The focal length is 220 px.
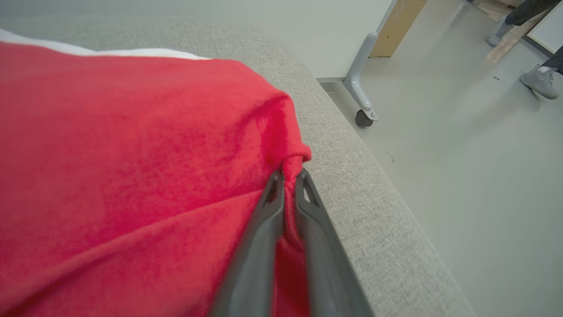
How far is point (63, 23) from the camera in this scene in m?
0.18

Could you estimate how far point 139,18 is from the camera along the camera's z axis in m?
0.21

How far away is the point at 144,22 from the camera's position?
0.21 meters

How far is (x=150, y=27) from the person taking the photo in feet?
0.67

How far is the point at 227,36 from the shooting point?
23.6 cm

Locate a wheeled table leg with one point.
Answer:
[357,88]

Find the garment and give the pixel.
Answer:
(131,154)

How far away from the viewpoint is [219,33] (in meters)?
0.23

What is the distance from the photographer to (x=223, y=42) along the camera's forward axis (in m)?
0.23
